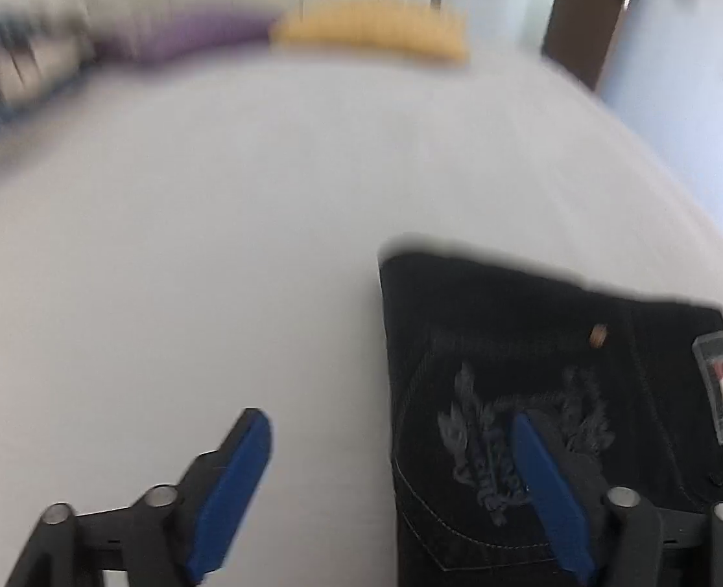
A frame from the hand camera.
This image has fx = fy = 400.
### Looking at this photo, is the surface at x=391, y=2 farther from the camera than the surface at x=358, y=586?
yes

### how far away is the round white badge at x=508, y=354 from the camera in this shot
not in view

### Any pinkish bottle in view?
no

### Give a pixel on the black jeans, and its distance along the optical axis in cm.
x=532, y=368, 20.8 cm

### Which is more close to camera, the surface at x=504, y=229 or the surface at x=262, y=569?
the surface at x=262, y=569

